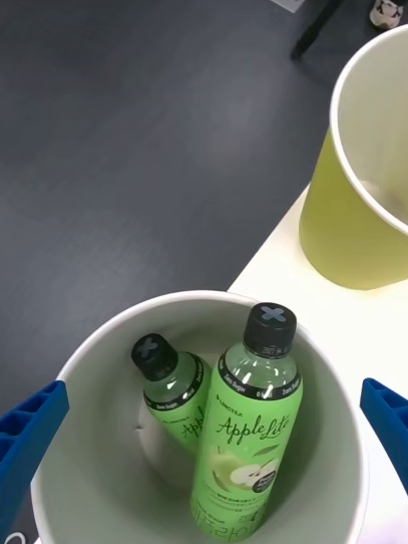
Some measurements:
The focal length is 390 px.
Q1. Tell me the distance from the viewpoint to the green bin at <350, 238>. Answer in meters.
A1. 0.358 meters.

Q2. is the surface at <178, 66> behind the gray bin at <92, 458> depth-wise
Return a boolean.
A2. True

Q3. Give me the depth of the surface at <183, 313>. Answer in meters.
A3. 0.298 meters.

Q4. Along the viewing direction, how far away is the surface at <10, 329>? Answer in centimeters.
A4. 124.0 centimeters.

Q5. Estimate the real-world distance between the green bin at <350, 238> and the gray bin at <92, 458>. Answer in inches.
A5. 11.4 inches.

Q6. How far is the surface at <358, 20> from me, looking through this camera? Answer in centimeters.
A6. 159.9 centimeters.

